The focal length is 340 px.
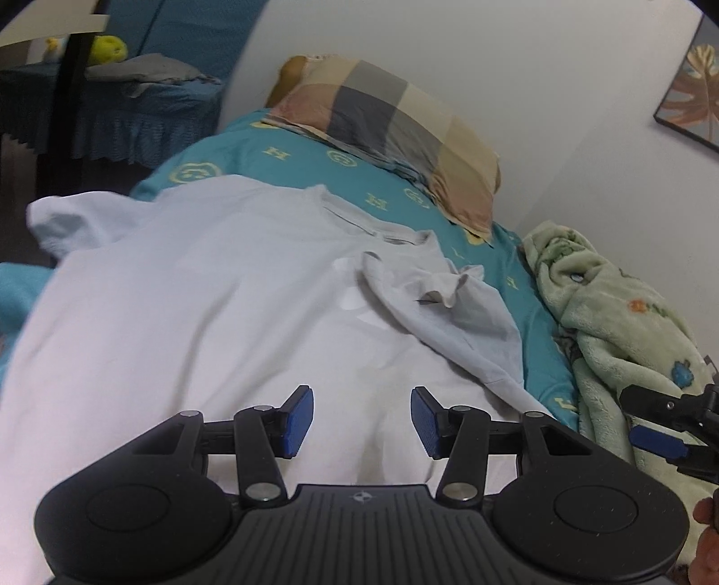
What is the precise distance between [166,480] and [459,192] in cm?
94.4

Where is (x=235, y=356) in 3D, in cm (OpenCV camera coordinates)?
(-7.7, 2.7, 19.0)

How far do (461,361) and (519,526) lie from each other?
0.236 meters

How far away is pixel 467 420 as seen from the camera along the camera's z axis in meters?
0.094

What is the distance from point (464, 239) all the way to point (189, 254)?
2.023 feet

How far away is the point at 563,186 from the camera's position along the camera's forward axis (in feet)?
3.900

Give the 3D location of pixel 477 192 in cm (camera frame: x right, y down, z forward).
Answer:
(32.8, -34.6, 89.1)

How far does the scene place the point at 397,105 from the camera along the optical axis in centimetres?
78.6

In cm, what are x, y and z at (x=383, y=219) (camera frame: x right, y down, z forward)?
(2.8, -14.0, 49.7)

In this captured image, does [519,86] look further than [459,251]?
Yes

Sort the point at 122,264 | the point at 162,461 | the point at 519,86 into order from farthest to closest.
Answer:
the point at 519,86 → the point at 122,264 → the point at 162,461

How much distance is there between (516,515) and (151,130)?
96.5 cm

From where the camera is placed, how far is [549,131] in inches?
40.60

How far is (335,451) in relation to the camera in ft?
0.619

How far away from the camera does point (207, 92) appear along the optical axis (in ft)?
2.106

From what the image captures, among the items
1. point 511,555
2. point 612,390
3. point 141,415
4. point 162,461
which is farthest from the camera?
point 612,390

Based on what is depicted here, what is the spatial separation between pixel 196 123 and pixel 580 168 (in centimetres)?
143.6

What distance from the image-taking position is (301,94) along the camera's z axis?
2.365ft

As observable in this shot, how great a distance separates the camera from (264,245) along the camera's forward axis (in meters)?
0.273

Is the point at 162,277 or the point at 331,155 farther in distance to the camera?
the point at 331,155

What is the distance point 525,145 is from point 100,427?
1.406 meters

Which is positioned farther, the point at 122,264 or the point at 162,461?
the point at 122,264

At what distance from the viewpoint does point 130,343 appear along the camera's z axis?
5.92 inches
